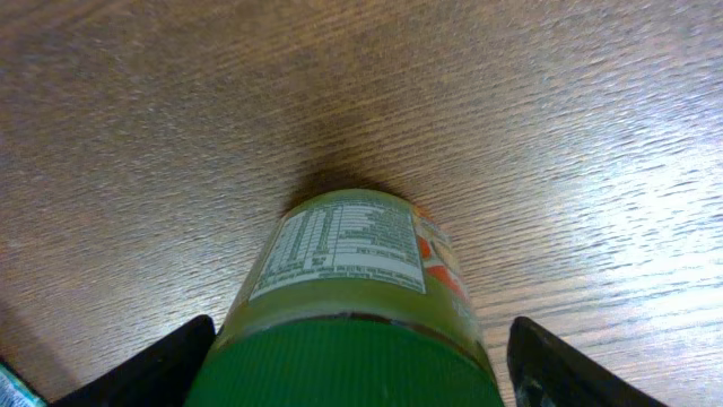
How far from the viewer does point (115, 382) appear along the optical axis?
0.06 metres

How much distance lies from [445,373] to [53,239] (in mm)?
148

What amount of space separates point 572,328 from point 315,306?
4.68 inches

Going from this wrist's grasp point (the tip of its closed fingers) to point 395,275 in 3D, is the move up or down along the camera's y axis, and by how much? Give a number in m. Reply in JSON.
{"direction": "up", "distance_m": 0.019}

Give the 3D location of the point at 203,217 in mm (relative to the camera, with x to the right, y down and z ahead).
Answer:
(-54, 5, 128)

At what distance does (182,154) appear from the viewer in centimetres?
11.8

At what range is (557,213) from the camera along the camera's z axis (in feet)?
0.40

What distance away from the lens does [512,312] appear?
139 millimetres

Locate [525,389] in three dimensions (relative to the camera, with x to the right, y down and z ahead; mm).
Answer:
(39, 43, 84)

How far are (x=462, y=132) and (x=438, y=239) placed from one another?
33 millimetres

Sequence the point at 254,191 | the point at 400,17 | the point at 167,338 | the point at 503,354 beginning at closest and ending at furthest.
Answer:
the point at 167,338, the point at 400,17, the point at 254,191, the point at 503,354

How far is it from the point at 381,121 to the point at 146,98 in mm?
72

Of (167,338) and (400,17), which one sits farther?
(400,17)

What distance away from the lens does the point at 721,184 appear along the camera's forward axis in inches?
4.48

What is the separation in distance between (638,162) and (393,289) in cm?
9.3

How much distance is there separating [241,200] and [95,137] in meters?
0.05

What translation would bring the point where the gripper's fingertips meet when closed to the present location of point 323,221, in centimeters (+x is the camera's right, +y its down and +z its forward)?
(-0.9, -3.0, 0.4)

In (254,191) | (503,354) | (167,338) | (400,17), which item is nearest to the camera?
(167,338)

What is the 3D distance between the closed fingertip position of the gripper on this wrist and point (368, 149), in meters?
0.06

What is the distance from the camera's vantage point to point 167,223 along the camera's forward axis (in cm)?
13.0

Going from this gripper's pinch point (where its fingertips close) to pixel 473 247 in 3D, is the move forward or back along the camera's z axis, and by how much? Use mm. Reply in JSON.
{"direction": "forward", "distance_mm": 33}

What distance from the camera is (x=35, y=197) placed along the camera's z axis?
0.420 feet

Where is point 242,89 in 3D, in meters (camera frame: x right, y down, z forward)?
(-0.035, -0.033, 0.109)

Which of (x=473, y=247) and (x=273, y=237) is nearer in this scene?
(x=273, y=237)

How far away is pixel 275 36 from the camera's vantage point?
4.03 inches

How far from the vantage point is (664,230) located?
0.12 metres
